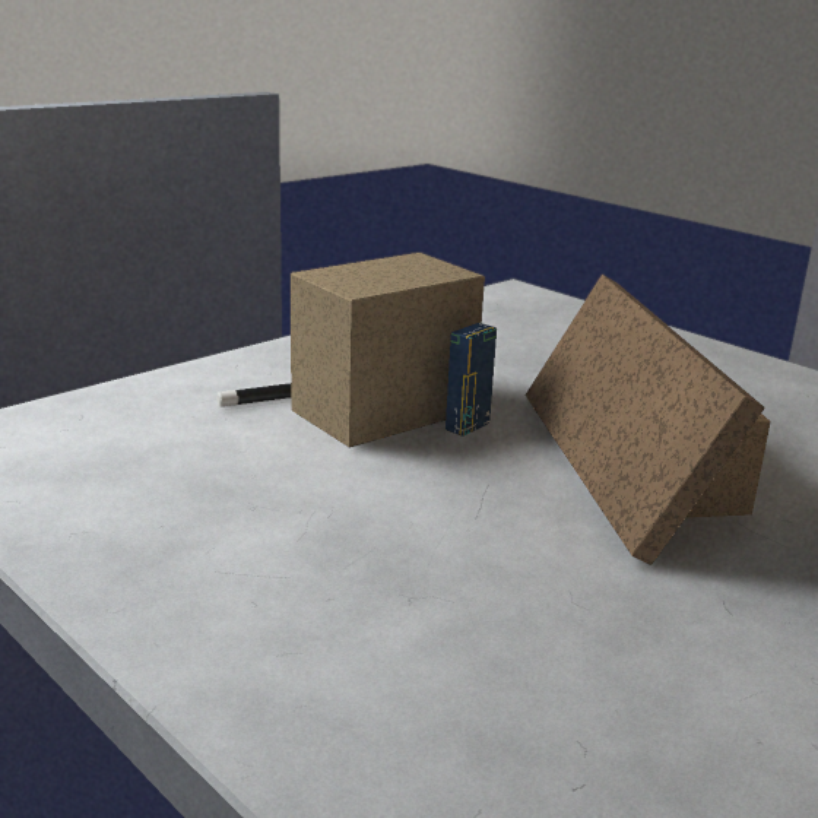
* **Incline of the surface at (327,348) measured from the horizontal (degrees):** 90
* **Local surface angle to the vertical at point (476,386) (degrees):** 0
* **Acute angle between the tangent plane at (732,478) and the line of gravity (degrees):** 0
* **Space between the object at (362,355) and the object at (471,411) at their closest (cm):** 0.5
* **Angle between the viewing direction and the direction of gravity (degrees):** 67
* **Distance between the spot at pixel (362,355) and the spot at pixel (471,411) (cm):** 7.1
